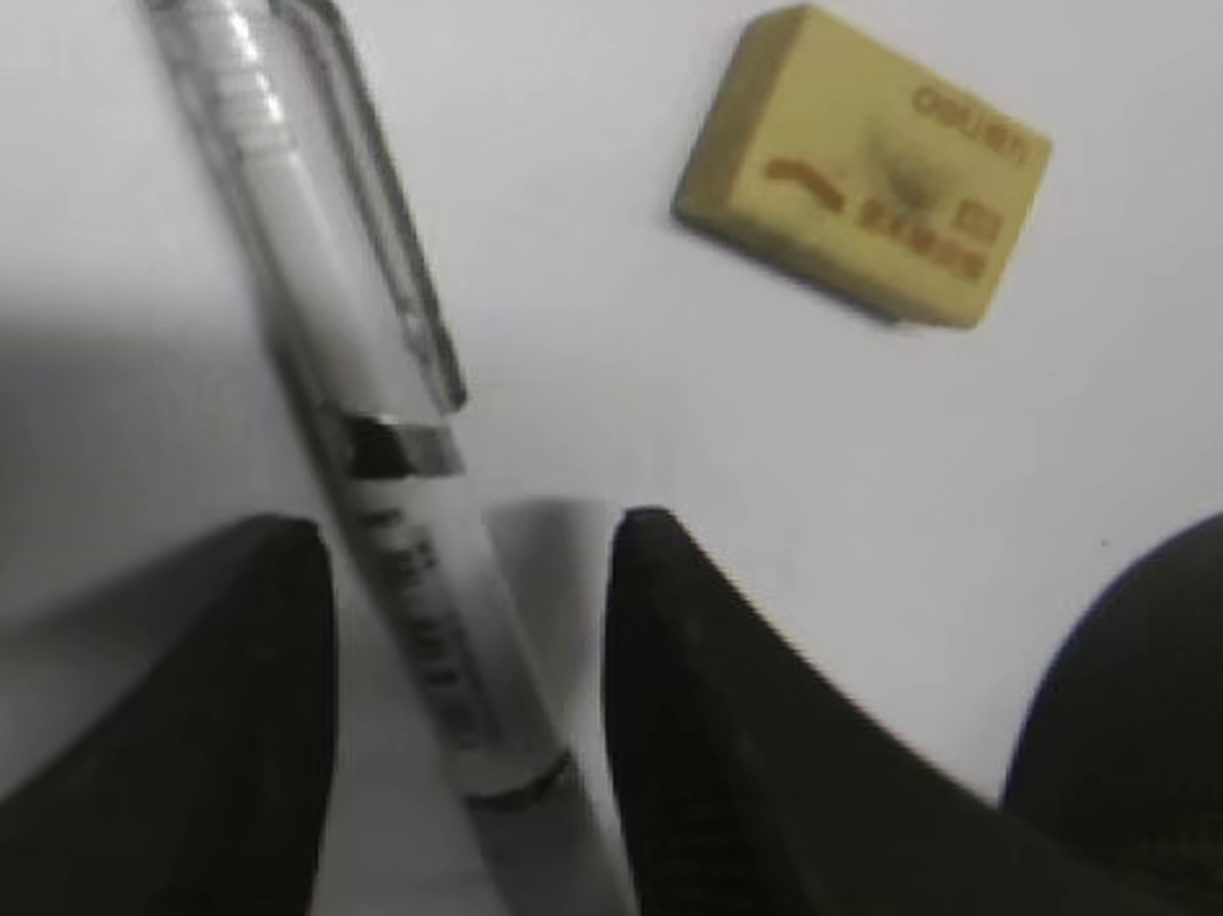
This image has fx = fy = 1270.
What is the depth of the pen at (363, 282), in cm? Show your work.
True size ≈ 1.5 cm
Opposite edges: (265, 320), (425, 259)
Size in pixels = √((425 - 265)² + (320 - 259)²) = 171 px
Depth = focal length × true size / size in pixels = 1270 × 1.5 / 171 = 11.1 cm
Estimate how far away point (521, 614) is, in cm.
12.3
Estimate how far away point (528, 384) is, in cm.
12.0
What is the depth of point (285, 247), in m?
0.113
